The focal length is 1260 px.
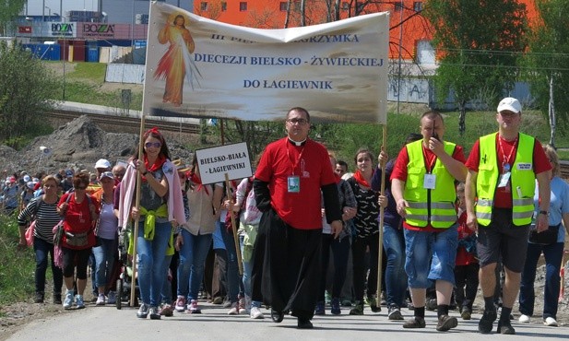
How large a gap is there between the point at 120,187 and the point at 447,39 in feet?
195

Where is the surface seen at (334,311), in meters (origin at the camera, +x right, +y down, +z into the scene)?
(0.57, 1.61, 14.36)

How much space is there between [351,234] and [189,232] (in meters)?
1.92

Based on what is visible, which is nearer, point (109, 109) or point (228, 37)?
point (228, 37)

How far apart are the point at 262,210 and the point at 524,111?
53.8 meters

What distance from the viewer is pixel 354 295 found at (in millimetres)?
14531

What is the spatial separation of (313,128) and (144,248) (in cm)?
2473

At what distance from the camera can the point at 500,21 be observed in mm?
70688

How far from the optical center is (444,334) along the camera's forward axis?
11.3m

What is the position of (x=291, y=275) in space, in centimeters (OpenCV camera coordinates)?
(7, 98, 1177)

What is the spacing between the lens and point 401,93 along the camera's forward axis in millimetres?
73875

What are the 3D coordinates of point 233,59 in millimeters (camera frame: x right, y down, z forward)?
(-555, -1217, 13773)

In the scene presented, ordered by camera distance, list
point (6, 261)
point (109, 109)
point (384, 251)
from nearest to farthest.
point (384, 251) < point (6, 261) < point (109, 109)

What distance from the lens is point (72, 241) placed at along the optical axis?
15.3 m

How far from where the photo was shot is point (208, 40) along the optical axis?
45.5 ft

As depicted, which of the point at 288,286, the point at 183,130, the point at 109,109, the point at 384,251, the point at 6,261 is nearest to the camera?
the point at 288,286

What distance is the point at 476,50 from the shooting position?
233 ft

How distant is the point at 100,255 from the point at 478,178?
20.2 feet

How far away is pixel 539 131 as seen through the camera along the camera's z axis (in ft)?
212

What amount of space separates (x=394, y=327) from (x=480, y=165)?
1.92 m

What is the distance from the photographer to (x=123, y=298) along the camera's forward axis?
1547 centimetres
